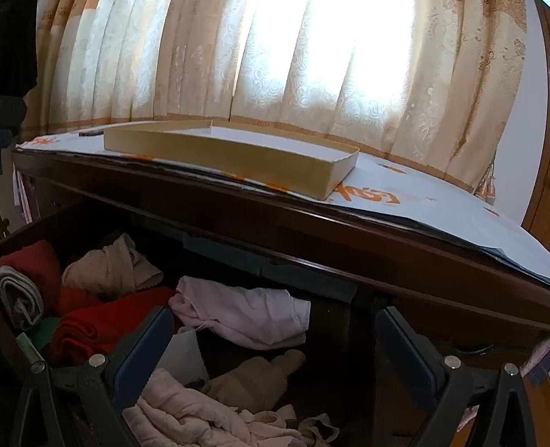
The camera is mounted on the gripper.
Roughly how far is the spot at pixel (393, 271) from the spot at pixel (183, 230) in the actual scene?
18.6 centimeters.
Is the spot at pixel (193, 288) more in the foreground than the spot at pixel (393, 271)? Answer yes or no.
No.
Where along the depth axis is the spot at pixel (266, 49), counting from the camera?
58.6 centimeters.
